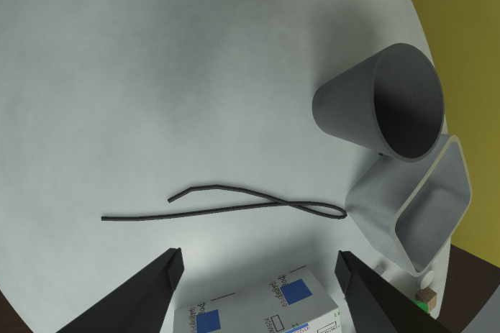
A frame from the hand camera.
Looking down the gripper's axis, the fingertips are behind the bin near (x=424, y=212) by 15.2 cm.
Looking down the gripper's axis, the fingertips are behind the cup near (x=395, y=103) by 9.8 cm.
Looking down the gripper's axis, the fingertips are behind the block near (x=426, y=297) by 15.3 cm.
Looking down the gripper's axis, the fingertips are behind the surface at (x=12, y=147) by 5.1 cm.
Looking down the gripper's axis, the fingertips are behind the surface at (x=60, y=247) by 5.5 cm.
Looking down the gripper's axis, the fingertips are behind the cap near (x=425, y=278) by 16.7 cm.
